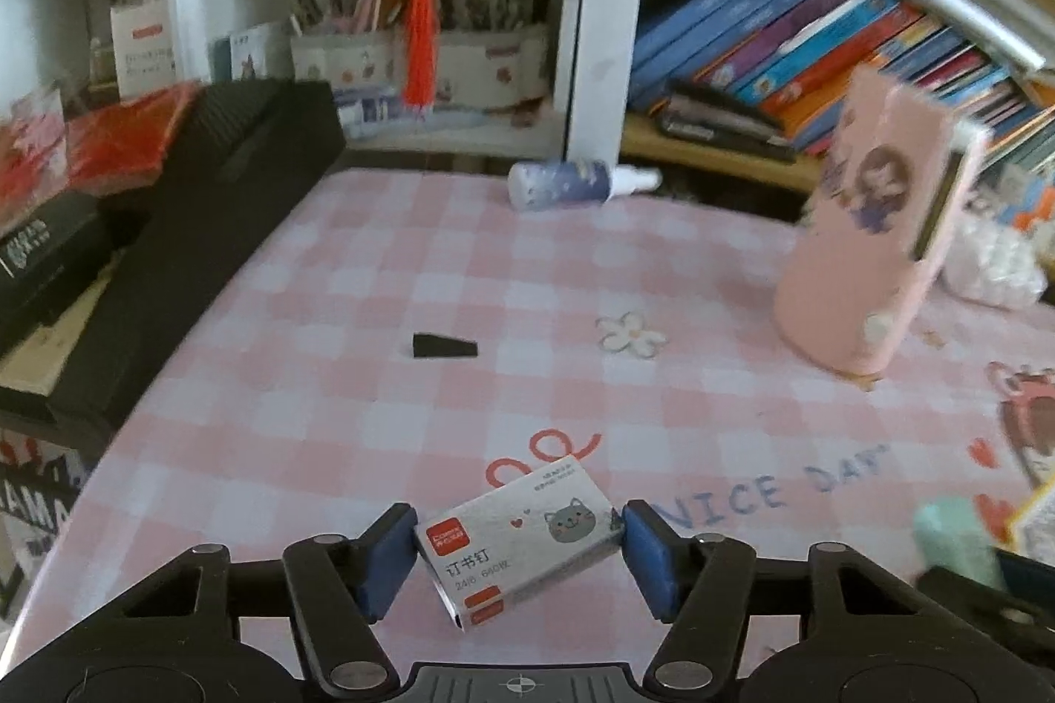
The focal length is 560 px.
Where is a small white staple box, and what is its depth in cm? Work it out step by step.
Pixel: (517, 547)
Opposite edges: (432, 580), (608, 499)
Apparent span = √((608 - 432)² + (580 - 499)²) = 194 px
Physical span ≈ 5.0 cm
Distance from the camera = focal length · physical span / apparent span = 560 · 5.0 / 194 = 14.4 cm
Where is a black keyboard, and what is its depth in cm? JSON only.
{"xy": [149, 237], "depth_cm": 27.7}
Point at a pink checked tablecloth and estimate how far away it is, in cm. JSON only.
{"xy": [595, 282], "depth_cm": 32.6}
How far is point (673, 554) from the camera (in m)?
0.104
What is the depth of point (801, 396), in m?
0.270
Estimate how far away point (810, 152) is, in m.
0.455
